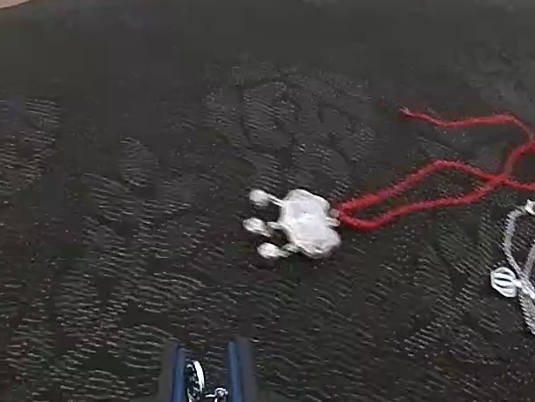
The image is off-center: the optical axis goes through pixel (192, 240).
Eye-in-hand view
<question>Estimate the offset from the camera to the small silver earring in centimetres, expressed along x right, y down, z forward.</question>
<answer>(0.2, 6.4, 18.5)</answer>
<question>Give the 3D coordinates of the silver lock pendant relative to the camera origin, in centimetres, with the axis convention x right, y down, z forward.</question>
<answer>(4.2, 0.0, 22.3)</answer>
